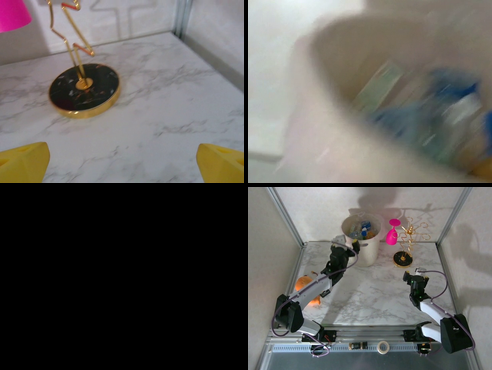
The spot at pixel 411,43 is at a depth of 0.362 m.
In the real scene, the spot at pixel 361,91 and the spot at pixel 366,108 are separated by 0.022 m, point to point.
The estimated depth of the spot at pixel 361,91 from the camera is 0.336 m.
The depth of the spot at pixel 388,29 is 0.339 m.
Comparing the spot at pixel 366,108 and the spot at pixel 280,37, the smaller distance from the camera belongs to the spot at pixel 366,108.
